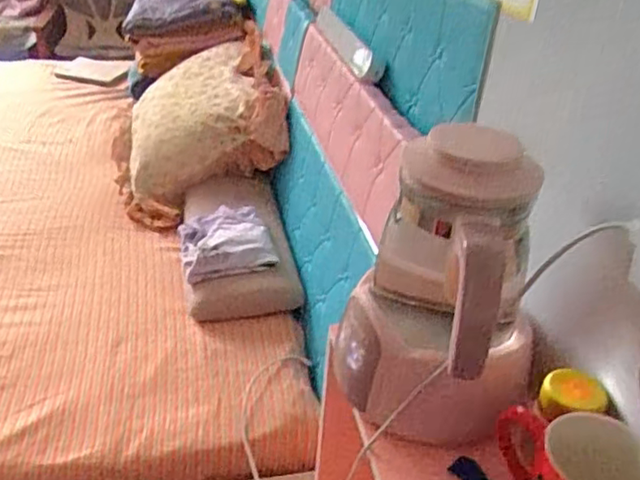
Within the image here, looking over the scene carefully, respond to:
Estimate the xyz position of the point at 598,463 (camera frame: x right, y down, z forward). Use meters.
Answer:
(0.200, 0.161, 0.443)

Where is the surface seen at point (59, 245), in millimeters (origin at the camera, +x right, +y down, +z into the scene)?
(-563, 12, 1335)

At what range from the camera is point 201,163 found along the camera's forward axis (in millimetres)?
1479

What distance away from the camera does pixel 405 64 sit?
0.906 metres

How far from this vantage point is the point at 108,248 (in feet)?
4.414

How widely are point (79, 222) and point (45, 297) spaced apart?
0.306 metres

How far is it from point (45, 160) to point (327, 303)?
1.075 m

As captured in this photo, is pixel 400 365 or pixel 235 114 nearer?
pixel 400 365

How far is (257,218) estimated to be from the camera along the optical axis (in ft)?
4.101

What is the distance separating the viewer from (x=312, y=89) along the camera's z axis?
50.56 inches

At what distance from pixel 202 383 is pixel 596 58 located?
720 mm

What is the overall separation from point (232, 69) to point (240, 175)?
41.6cm

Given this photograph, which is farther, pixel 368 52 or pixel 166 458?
pixel 368 52

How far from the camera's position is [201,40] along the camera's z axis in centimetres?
192.7

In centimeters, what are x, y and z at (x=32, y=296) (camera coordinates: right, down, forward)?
(-55.0, 10.7, 118.1)

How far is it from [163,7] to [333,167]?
51.28 inches

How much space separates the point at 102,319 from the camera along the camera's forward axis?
1122 mm

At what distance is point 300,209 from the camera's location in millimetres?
1183

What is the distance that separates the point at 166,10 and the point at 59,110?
1.590ft

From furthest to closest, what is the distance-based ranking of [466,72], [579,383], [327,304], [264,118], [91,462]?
1. [264,118]
2. [327,304]
3. [91,462]
4. [466,72]
5. [579,383]

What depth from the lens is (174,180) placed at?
139.4 cm

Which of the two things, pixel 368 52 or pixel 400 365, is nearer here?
pixel 400 365

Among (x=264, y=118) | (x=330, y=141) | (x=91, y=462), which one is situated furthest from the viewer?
(x=264, y=118)
